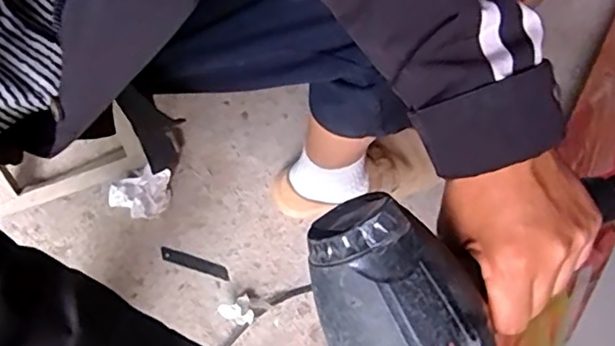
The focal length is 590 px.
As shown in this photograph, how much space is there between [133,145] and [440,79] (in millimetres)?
543

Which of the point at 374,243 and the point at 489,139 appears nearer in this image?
the point at 374,243

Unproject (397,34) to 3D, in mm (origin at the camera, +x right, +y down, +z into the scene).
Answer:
(55, -85, 358)

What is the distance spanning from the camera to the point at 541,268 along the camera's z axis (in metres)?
0.321

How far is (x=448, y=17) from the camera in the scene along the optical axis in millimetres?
325

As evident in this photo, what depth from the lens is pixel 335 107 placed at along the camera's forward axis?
530mm

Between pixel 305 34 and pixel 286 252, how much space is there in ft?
1.362

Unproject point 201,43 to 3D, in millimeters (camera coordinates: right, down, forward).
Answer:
(-83, -102, 462)

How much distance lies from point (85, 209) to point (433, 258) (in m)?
0.612

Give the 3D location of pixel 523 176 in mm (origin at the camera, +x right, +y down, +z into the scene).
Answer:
(121, 2, 328)

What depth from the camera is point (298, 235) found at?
2.611 ft

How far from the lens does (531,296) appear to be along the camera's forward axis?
1.076 feet

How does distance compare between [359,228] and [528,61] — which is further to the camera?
[528,61]

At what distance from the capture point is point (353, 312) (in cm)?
30.0

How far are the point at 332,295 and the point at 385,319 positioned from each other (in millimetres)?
30

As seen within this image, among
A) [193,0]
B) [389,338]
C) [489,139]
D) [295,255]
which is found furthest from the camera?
[295,255]

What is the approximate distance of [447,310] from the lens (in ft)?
0.982

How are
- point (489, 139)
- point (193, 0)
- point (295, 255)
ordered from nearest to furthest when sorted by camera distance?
1. point (193, 0)
2. point (489, 139)
3. point (295, 255)

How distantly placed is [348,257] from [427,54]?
0.125 metres

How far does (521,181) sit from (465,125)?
0.143ft

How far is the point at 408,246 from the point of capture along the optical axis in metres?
0.301

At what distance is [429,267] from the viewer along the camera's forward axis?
301mm

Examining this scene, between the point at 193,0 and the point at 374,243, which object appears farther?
the point at 374,243
